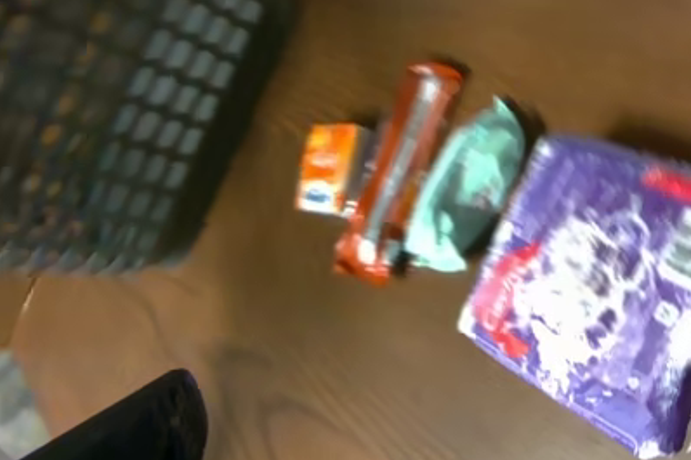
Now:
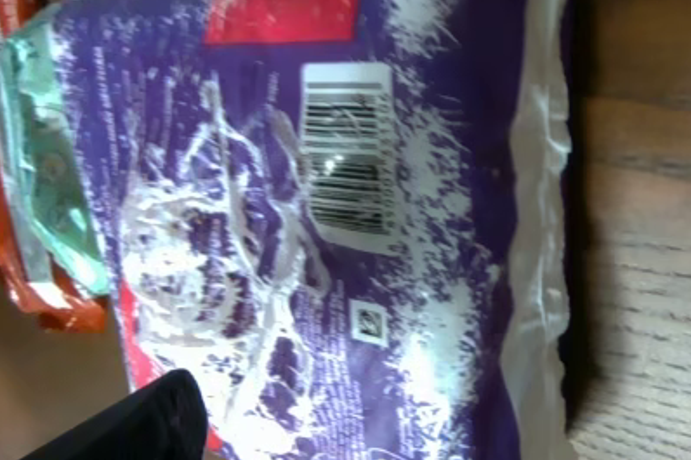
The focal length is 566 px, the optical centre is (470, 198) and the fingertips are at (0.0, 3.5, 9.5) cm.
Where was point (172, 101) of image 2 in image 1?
[609, 196]
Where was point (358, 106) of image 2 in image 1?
out of view
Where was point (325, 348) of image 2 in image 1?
[636, 317]
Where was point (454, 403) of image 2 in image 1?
[687, 360]
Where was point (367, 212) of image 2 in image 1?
[690, 270]
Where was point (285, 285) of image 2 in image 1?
[631, 285]
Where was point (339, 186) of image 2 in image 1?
[683, 256]
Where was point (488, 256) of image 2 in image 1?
out of view
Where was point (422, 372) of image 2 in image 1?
[680, 342]
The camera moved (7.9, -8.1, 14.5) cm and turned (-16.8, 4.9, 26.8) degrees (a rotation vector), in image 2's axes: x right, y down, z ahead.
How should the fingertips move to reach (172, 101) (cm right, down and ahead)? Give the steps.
Match in image 1: (609, 196)
Lens distortion: small
Corrected for the turn = (609, 196) rotated by (16.8, -4.9, -26.8) degrees = (511, -23)
Shift in x = 511 - 172 = 339 px
Pixels from centre = 511 - 470 = 41 px
Depth = (focal length * move right - pixels from centre * move ahead) / shift = (566 * 7.9 - 41 * 14.5) / 339 = (4471.4 - 594.5) / 339 = 3876.9 / 339 = 11.4 cm
Right of the camera = (x - centre x) * depth / focal length = (172 - 470) * 11.4 / 566 = -6.0 cm
Down from the camera = (y - centre y) * depth / focal length = (101 - 198) * 11.4 / 566 = -2.0 cm
From the fingertips = (right, down, depth) - fingertips = (-6.0, -2.0, 11.4) - (0.0, 3.5, 9.5) = (-6.0, -5.5, 1.9) cm
Between the fingers? no
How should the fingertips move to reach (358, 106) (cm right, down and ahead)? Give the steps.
Match in image 1: out of view, so can't triangulate
Estimated depth ~ 9.1 cm
Right of the camera = (x - centre x) * depth / focal length = (358 - 470) * 9.1 / 566 = -1.8 cm
Down from the camera = (y - centre y) * depth / focal length = (106 - 198) * 9.1 / 566 = -1.5 cm
From the fingertips = (right, down, depth) - fingertips = (-1.8, -1.5, 9.1) - (0.0, 3.5, 9.5) = (-1.8, -5.0, -0.4) cm
Between the fingers? no
